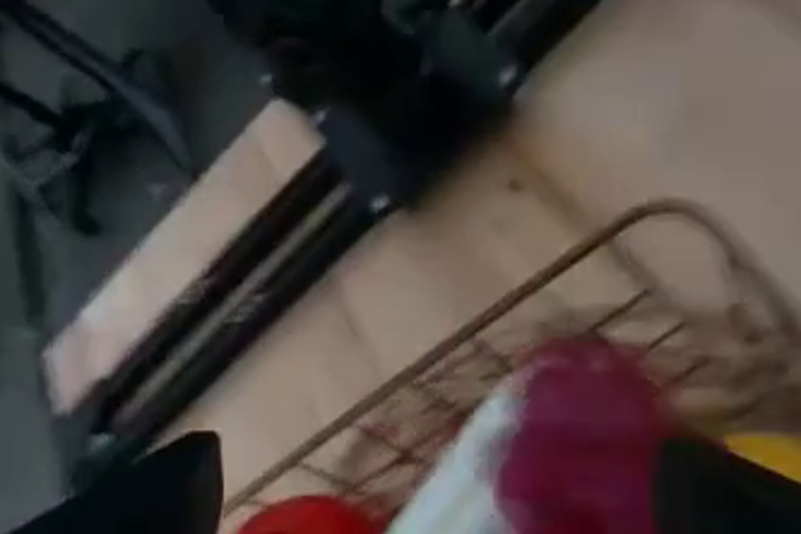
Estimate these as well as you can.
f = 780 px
Quick one: lateral offset from the jaws to the yellow fruit in cm? Round it. Answer in JSON. Use signs: + is right.
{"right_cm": 11}
So how far away from us is the yellow fruit in this picture in cm? Round it. Answer in JSON.
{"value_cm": 23}
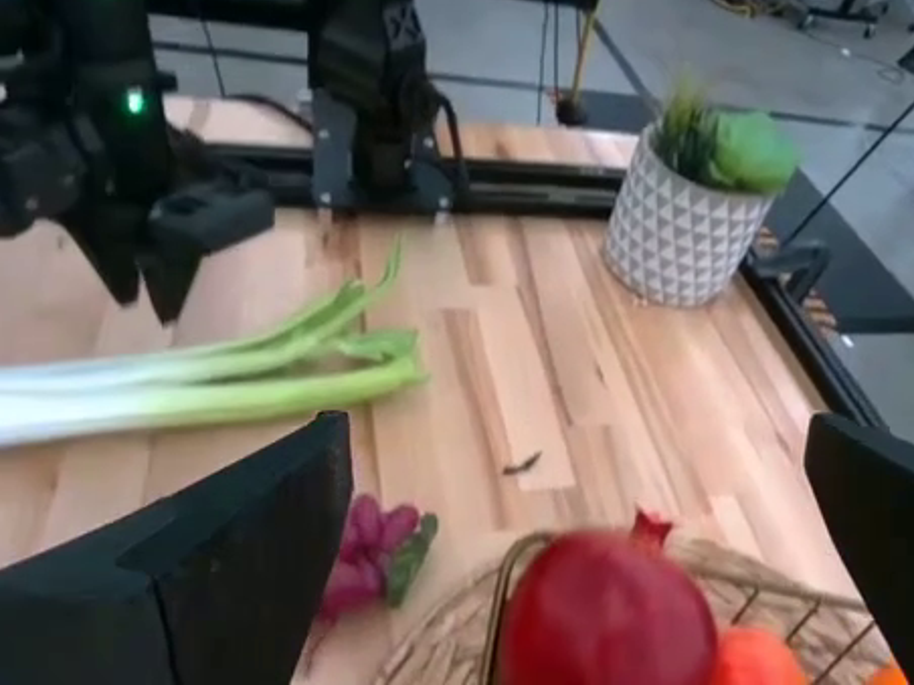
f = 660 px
Quick one: lateral offset from the jaws to the basket seen at (824,623) in cm? Round it. Answer in JSON. Count right as positive.
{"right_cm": 13}
So how far away from us is the basket seen at (824,623) in this picture in cm? Round it. Answer in JSON.
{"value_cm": 30}
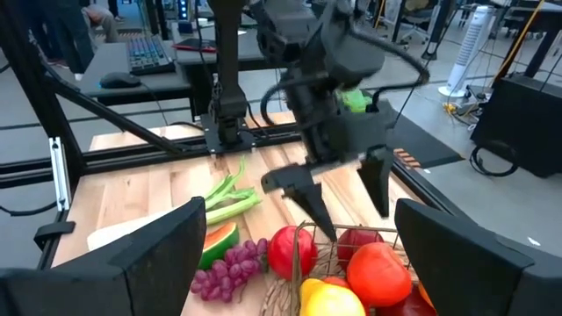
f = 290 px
Quick one: lateral offset from the jaws to the slice in cm? Round it. Answer in JSON. Positive means right.
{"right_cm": -11}
So how far away from us is the slice in this picture in cm? Round it. Answer in JSON.
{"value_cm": 47}
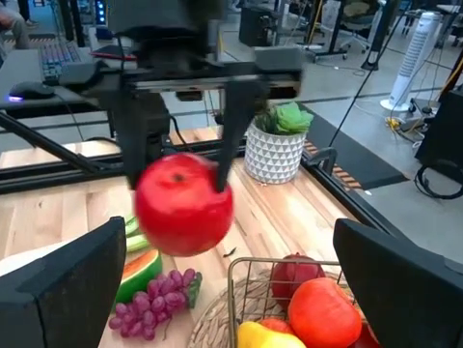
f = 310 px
Quick one: lateral offset from the jaws to the basket seen at (252,301) in cm? Round it. Answer in JSON. Use signs: + is right.
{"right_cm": 6}
So how far away from us is the red apple seen at (183,212) in this picture in cm? Round it. Answer in JSON.
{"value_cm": 22}
